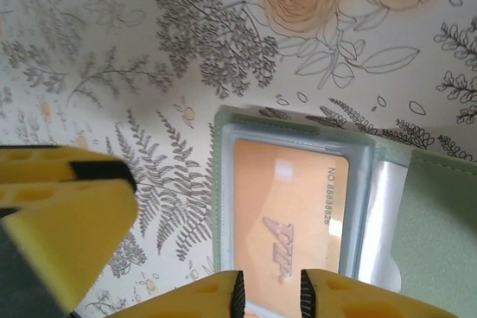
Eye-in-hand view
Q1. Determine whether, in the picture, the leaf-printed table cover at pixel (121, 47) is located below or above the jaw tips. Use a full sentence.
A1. The leaf-printed table cover at pixel (121, 47) appears above the jaw tips in the picture.

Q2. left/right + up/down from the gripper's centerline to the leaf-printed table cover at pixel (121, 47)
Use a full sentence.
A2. Before approaching the leaf-printed table cover, the arm must first move 9.3 cm left and 4.4 cm up.

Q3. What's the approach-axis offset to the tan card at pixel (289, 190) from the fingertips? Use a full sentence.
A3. The tan card lies ahead of the gripper tips, along the gripper axis, by 5.8 cm.

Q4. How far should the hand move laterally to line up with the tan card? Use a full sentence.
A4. The side-to-side move that centers the gripper on the tan card is 0.8 cm right.

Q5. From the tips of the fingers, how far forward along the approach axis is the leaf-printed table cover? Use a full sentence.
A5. Along where the gripper points, the separation between its tips and the leaf-printed table cover is 15.1 cm.

